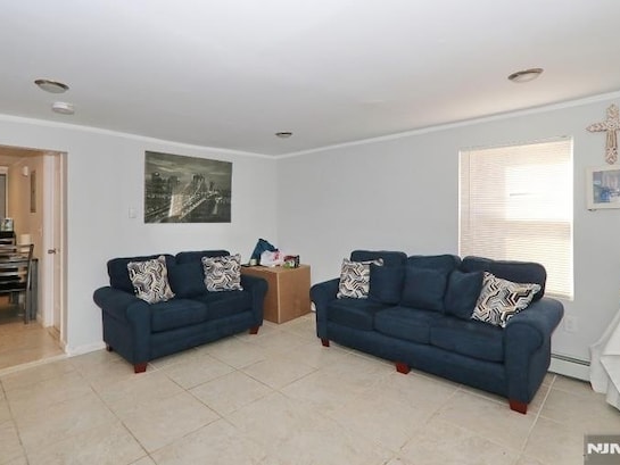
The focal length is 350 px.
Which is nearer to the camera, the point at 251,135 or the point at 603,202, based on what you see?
the point at 603,202

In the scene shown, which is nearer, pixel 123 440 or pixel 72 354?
pixel 123 440

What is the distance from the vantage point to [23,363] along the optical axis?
307cm

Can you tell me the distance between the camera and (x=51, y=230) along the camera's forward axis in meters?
4.05

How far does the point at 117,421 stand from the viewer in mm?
2242

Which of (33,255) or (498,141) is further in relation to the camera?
(33,255)

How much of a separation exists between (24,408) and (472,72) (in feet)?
12.4

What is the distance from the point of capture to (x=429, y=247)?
3804 millimetres

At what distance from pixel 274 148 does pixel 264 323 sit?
2.33 meters

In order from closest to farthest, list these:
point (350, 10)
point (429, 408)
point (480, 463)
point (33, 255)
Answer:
1. point (350, 10)
2. point (480, 463)
3. point (429, 408)
4. point (33, 255)

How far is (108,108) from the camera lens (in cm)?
281

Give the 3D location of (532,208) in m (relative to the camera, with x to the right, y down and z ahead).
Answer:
(1.98, -0.21, 3.24)

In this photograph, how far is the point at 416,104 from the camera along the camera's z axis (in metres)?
2.91

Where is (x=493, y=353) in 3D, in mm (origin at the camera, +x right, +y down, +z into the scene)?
(1289, 853, 2556)

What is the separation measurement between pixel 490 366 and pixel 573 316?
40.6 inches

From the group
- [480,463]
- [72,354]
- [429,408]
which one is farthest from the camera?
[72,354]

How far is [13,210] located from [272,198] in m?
4.64

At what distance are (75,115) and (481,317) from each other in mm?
3847

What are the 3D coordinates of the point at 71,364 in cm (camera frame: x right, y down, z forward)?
(-220, 121, 310)

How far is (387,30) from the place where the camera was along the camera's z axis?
1.74m

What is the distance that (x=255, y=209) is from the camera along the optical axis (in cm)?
518

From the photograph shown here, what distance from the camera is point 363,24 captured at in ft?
5.53

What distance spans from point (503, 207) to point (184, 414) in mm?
3228
